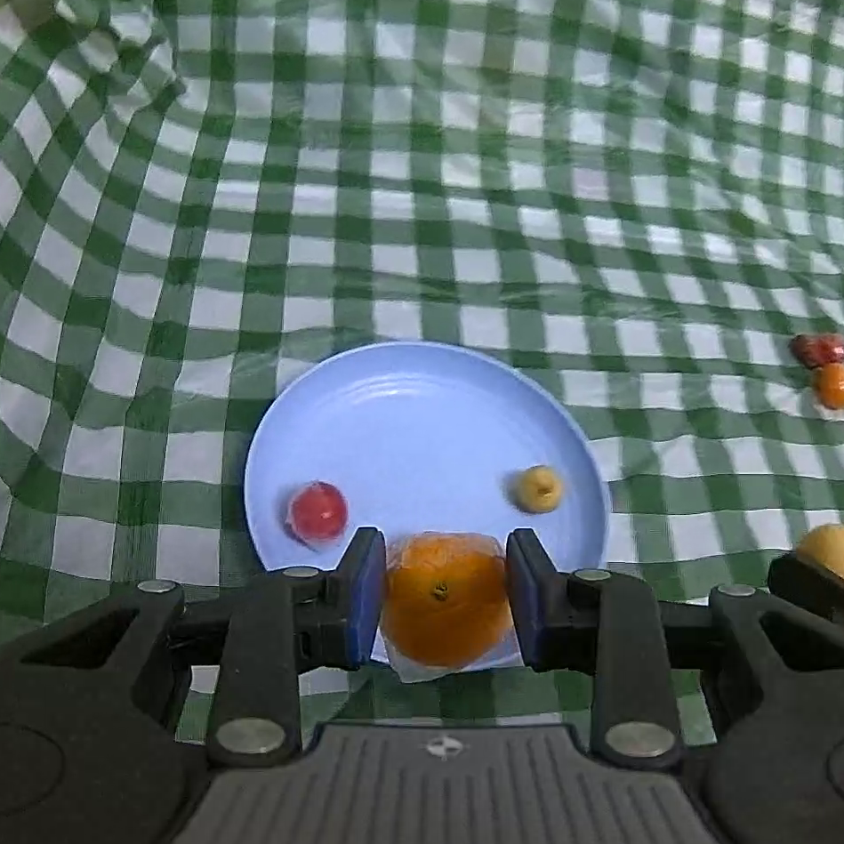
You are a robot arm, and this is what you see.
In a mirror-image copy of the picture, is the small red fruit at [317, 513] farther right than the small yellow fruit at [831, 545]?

Yes.

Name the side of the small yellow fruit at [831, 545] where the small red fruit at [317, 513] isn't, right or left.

Right.

